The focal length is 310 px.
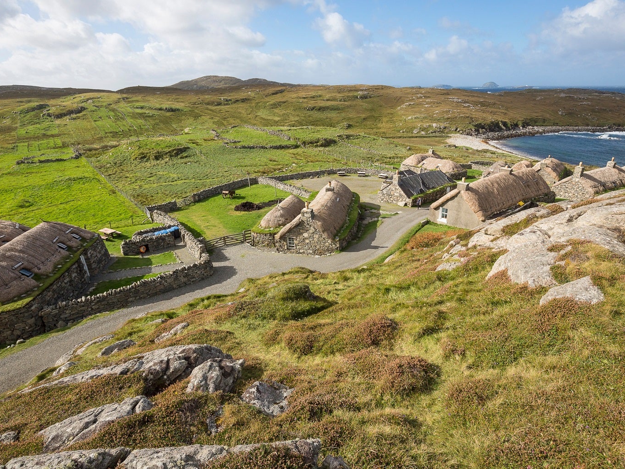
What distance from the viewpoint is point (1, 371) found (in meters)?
18.2

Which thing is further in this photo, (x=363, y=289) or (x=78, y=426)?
(x=363, y=289)

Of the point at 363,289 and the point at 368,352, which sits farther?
the point at 363,289

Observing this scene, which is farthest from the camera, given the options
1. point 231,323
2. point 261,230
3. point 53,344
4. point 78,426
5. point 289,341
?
point 261,230

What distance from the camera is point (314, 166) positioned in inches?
2935

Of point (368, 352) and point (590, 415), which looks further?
point (368, 352)

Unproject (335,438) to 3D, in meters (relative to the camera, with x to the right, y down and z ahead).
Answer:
(0.57, 4.98, 7.66)

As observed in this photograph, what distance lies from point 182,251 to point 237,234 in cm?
617

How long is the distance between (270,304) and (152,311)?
11.3 metres

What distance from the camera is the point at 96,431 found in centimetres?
801

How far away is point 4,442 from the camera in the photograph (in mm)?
8440

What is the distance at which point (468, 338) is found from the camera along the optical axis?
37.0 feet

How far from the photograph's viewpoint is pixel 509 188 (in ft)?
127

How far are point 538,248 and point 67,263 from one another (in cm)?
3368

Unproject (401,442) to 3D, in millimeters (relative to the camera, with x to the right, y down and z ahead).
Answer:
(2196, 5146, 7725)

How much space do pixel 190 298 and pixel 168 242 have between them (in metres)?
12.5

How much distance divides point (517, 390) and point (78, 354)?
21.2 m

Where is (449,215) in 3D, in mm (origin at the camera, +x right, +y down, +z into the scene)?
(15861, -2166, 36033)

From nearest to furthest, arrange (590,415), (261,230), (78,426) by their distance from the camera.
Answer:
(590,415) → (78,426) → (261,230)

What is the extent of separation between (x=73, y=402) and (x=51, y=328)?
55.9 ft

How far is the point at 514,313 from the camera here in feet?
37.9

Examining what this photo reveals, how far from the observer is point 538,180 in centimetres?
4301

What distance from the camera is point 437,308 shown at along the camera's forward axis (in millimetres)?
14024
